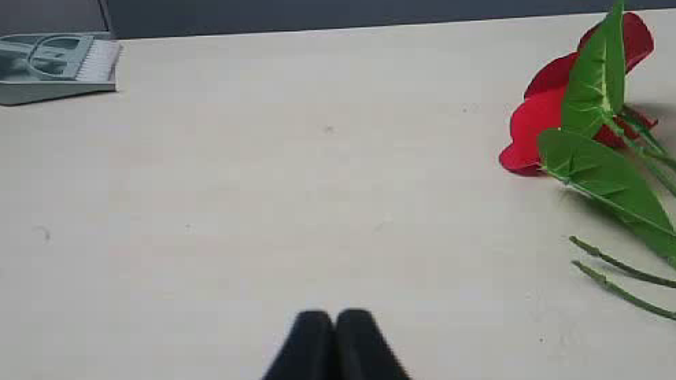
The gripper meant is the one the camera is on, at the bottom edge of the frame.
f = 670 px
range to the red flower at (582, 110) from gripper tips - 12 inches
